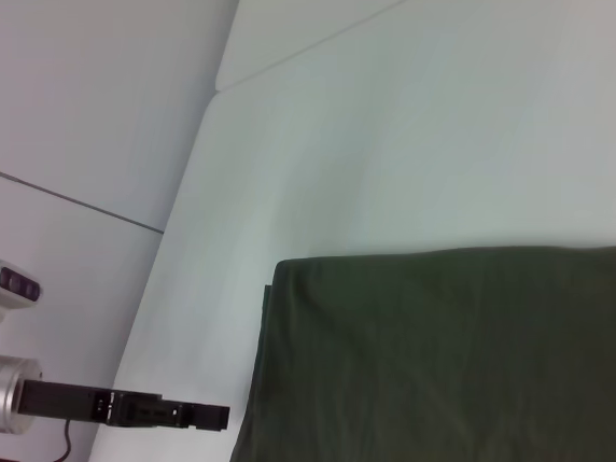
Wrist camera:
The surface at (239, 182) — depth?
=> The surface at (239, 182) sits about 73.2 cm away.
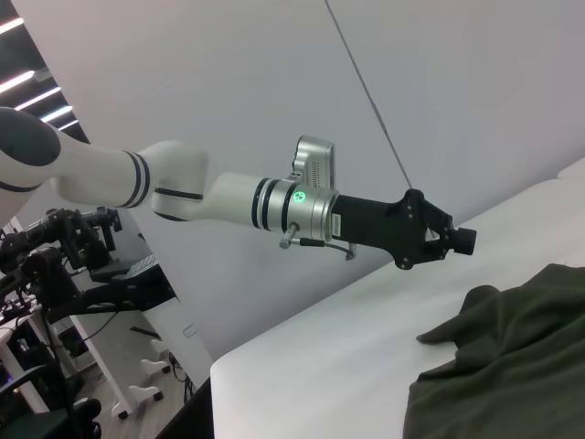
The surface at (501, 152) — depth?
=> The surface at (501, 152) sits about 89.4 cm away.
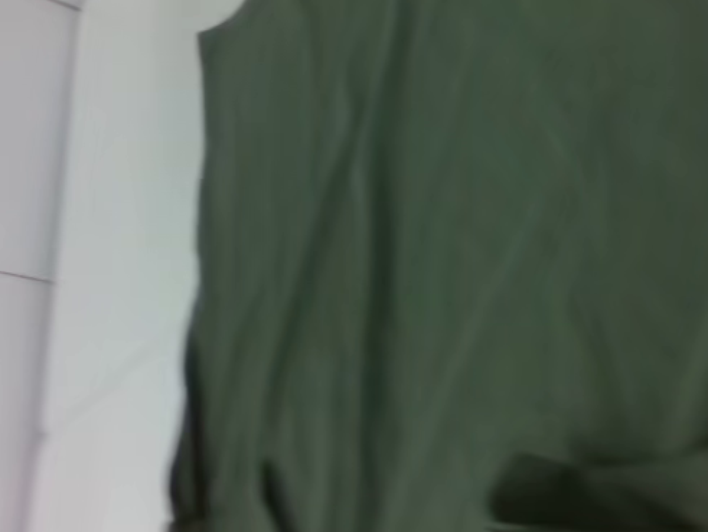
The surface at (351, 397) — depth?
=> The surface at (351, 397) sits about 44.6 cm away.
